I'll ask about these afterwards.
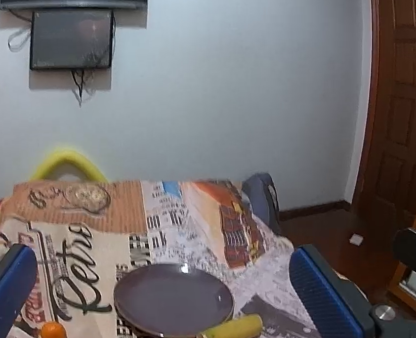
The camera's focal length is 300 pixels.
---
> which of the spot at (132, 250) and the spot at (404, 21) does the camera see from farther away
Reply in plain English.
The farther one is the spot at (404, 21).
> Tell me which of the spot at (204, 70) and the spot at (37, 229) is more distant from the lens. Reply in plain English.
The more distant is the spot at (204, 70).
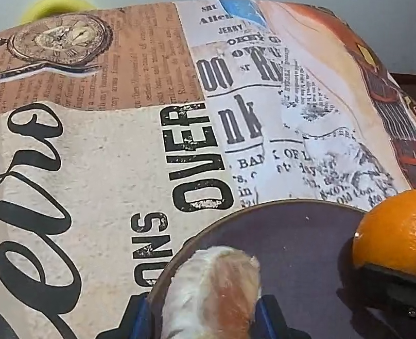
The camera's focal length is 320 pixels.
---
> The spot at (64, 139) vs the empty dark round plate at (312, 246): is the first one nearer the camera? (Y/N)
N
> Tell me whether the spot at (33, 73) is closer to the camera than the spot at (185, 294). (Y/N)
N
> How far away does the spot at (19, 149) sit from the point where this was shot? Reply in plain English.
0.22 metres or so.
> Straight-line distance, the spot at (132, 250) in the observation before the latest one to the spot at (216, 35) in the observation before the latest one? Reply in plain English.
Approximately 1.33 metres.
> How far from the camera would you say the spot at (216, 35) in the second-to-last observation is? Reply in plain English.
1.56 metres or so.
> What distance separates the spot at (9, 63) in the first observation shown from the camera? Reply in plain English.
1.17 metres or so.
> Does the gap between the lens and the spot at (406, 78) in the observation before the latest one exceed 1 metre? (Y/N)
Y
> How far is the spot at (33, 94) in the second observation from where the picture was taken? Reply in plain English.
It's roughly 0.26 metres from the lens.
